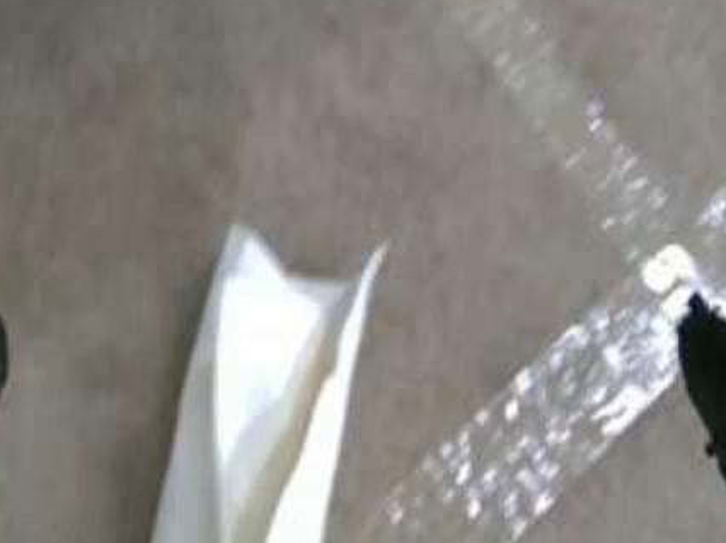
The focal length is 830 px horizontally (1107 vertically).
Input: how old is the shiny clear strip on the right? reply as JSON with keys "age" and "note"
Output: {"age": null, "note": "can't tell age from a photo"}
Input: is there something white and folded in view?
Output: yes, lower left of center
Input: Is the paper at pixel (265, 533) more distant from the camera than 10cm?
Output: yes
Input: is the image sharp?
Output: No, it's soft and blurry overall.
